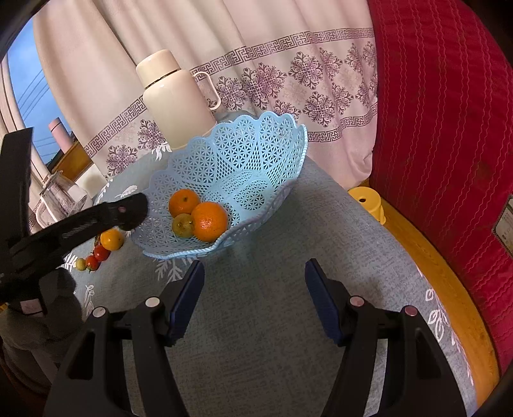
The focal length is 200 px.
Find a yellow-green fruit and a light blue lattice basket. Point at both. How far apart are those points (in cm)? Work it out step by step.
Yellow-green fruit: pixel (182, 226), depth ≈ 19.5 cm
Light blue lattice basket: pixel (246, 167), depth ≈ 26.3 cm
Offset across the image ≈ 9.9 cm
Depth offset = 26.3 − 19.5 = 6.8 cm
Distance = √(offset across the image² + depth offset²) = √(9.9² + 6.8²) = 12.0 cm
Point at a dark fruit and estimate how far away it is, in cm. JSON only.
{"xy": [100, 252], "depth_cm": 25.0}
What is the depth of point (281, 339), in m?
0.107
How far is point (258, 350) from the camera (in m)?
0.106
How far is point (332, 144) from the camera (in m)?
0.746
